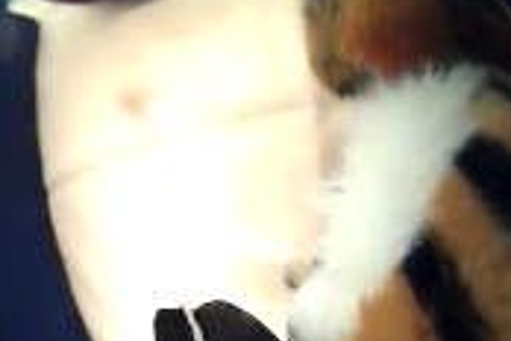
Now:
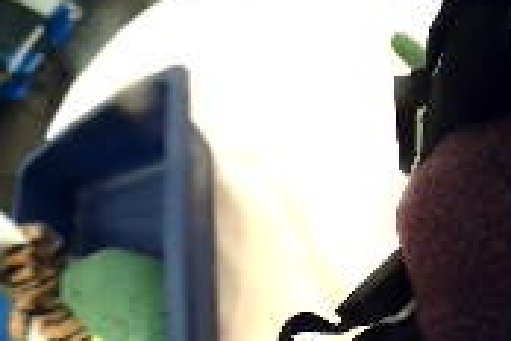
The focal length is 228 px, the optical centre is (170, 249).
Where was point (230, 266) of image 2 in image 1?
[44, 91]
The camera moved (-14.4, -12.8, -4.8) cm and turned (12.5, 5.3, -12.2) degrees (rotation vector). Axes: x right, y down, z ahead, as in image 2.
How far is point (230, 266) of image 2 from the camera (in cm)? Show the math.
In image 1: (44, 91)
Lens distortion: too large to triangulate
Estimated depth ≈ 20.8 cm
